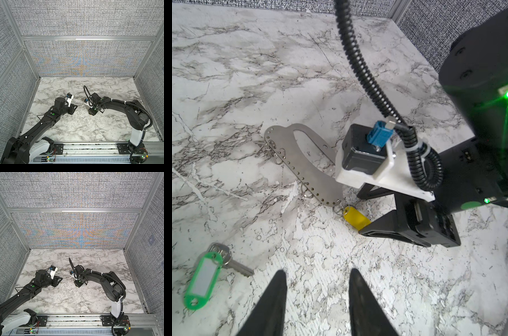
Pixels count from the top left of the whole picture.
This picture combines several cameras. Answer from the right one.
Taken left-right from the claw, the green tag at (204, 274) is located 11.2 cm left.
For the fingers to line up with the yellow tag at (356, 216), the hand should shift 5.9 cm right.
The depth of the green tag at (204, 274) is 19.0 cm.
